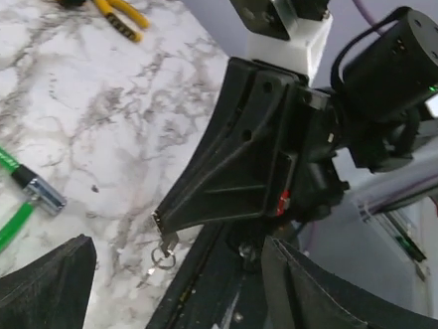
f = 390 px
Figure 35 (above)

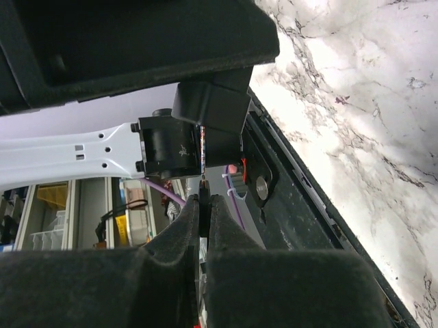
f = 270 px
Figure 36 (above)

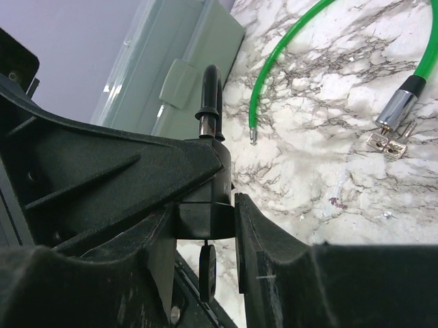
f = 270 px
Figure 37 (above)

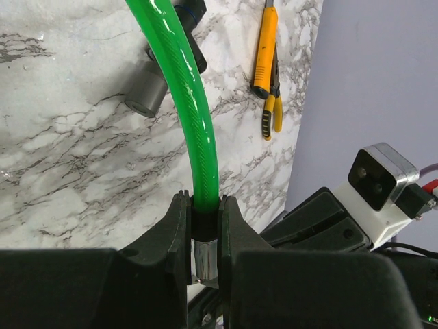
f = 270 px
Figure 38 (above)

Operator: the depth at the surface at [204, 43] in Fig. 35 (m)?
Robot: 0.752 metres.
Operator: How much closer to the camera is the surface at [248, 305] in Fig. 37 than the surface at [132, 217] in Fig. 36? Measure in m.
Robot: 2.094 metres.
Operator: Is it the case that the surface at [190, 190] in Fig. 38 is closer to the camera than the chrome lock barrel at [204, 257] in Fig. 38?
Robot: No.
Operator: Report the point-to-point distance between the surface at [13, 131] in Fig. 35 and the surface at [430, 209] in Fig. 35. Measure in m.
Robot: 1.330 metres.
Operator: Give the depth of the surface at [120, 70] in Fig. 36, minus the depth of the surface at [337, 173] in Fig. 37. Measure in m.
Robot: -0.248 metres.
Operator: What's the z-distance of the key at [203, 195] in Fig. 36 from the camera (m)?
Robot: 0.132 metres.
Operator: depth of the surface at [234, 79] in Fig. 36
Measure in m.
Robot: 0.102 metres.
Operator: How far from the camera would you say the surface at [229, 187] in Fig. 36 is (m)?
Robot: 0.477 metres.
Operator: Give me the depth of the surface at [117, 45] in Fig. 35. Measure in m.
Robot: 0.580 metres.
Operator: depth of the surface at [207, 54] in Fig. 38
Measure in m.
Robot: 0.311 metres.
